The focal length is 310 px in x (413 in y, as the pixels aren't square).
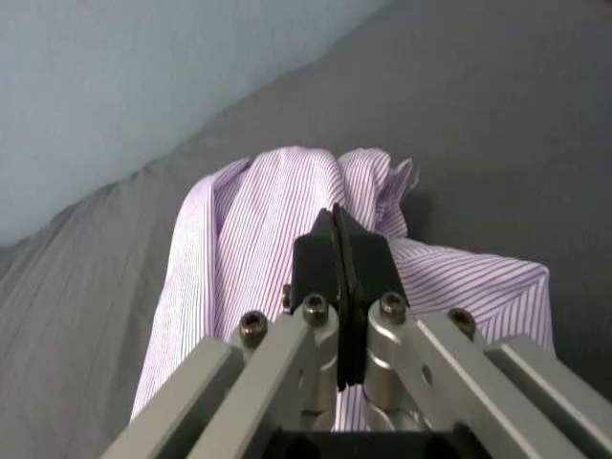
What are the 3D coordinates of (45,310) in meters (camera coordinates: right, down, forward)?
(-0.420, 0.098, 0.500)

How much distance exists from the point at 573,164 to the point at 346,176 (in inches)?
5.97

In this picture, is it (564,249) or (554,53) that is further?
(554,53)

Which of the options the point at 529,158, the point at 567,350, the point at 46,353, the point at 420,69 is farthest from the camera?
the point at 46,353

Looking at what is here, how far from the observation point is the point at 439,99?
0.282m

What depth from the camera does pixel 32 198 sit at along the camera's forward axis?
2.357 ft

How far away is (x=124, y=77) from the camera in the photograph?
1.688ft

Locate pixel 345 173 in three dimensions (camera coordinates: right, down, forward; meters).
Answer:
(0.025, -0.024, 0.178)

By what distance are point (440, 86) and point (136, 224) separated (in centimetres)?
43.6

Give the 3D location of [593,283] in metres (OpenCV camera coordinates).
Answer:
(0.158, 0.022, 0.166)

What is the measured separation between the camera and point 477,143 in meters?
0.241

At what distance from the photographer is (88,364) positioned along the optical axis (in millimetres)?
370

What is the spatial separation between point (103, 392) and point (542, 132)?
0.446 meters

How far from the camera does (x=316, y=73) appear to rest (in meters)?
0.424

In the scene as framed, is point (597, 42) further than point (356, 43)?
No

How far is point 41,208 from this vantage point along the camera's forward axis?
737 millimetres

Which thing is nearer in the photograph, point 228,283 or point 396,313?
point 396,313

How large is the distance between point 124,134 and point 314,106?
0.408 metres

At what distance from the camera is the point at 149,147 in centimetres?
60.6

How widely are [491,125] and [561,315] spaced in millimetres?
123

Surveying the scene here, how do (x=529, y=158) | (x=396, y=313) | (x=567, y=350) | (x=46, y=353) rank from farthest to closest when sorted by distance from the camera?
(x=46, y=353), (x=529, y=158), (x=567, y=350), (x=396, y=313)

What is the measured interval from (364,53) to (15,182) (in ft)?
2.594

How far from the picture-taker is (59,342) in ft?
1.401
